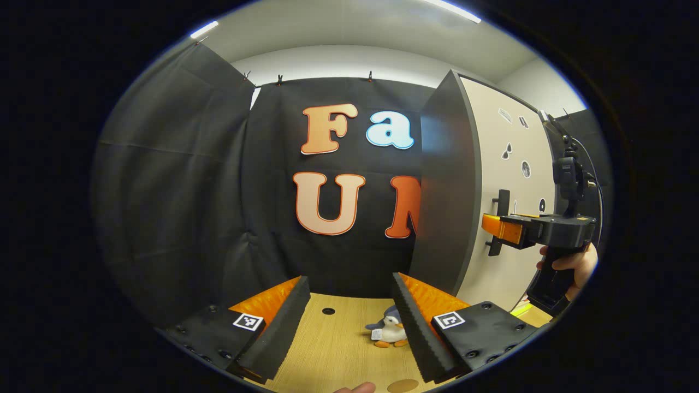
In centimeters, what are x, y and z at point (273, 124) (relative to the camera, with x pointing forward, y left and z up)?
(80.9, 43.2, 46.5)

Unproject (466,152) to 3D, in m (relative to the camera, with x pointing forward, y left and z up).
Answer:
(0.314, -0.248, 0.118)

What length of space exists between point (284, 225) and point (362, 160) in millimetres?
527

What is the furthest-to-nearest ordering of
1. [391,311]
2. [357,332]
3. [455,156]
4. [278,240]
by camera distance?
[278,240], [357,332], [391,311], [455,156]

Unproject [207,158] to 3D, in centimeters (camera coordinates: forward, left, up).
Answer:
(54.6, 62.6, 20.0)

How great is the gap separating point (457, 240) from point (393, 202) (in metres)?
0.456

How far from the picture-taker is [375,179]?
784mm

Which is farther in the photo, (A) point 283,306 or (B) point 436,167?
(B) point 436,167

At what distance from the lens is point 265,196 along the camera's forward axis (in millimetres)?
811

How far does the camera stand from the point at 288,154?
81.4cm

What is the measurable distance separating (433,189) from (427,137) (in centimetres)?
22.4

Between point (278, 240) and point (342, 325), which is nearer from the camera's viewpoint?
point (342, 325)

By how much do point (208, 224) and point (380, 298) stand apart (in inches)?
36.68

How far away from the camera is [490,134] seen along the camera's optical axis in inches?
10.66

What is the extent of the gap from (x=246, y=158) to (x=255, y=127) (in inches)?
7.92

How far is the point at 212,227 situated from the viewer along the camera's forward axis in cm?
57.1

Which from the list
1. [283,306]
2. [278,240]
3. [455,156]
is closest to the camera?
[283,306]

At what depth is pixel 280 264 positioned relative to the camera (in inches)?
33.60

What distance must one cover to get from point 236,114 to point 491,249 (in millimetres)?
1162

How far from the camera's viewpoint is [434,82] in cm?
87.5

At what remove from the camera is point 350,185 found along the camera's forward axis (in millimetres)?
787

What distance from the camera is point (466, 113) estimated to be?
0.286 metres

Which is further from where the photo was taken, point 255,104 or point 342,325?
point 255,104
